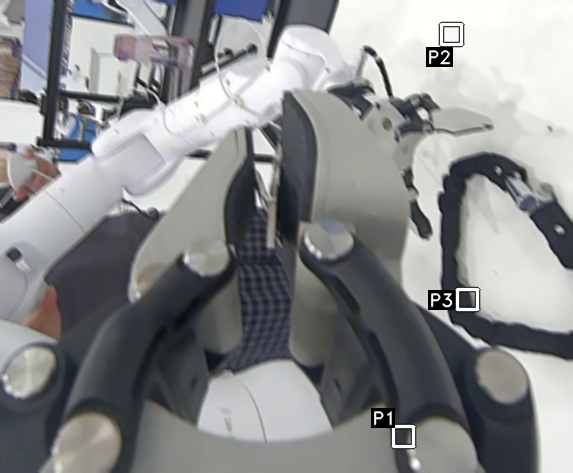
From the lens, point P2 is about fifty-six centimetres away.
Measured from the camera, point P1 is seven centimetres away.
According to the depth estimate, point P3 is fifty-six centimetres from the camera.
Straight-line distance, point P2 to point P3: thirty-three centimetres.
